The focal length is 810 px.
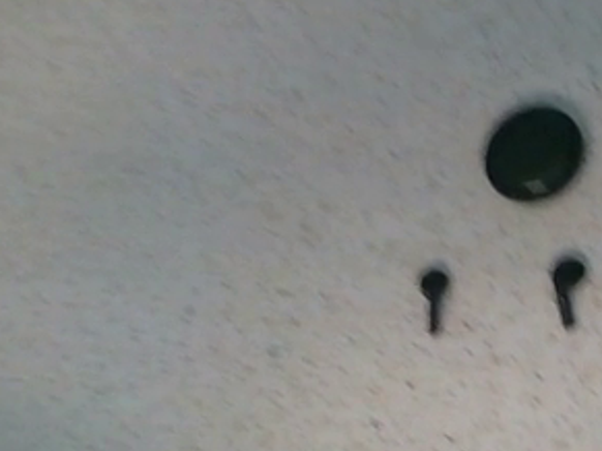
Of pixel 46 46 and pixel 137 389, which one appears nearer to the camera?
pixel 137 389

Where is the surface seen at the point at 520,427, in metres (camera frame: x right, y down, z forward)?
(0.101, 0.093, 0.362)

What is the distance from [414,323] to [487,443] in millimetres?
70

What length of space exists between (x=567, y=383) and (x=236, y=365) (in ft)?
0.59

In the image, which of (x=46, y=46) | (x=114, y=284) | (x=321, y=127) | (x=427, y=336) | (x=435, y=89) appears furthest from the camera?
(x=46, y=46)

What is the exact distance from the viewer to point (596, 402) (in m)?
0.35

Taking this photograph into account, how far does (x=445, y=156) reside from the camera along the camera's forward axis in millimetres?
425

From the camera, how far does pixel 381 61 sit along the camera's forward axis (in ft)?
1.52

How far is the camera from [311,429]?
413mm

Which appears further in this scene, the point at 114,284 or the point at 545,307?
the point at 114,284

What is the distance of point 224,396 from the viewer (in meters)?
0.45

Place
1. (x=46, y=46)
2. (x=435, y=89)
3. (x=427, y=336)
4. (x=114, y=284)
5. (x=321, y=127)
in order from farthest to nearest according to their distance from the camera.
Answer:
(x=46, y=46) → (x=114, y=284) → (x=321, y=127) → (x=435, y=89) → (x=427, y=336)

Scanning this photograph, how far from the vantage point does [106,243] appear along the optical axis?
1.719 ft

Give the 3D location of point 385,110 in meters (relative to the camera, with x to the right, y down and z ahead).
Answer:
(0.047, -0.063, 0.452)

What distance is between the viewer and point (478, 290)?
39.3 centimetres

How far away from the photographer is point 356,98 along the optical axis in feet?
1.52

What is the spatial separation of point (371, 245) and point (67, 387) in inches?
8.43

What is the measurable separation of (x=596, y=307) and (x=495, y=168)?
8.2cm

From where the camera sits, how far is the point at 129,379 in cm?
48.1

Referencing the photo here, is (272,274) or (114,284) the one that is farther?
(114,284)

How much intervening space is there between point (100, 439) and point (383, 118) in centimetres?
24.9

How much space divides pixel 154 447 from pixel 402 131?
22.5 cm

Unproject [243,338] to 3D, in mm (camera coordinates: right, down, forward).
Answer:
(-32, 63, 451)
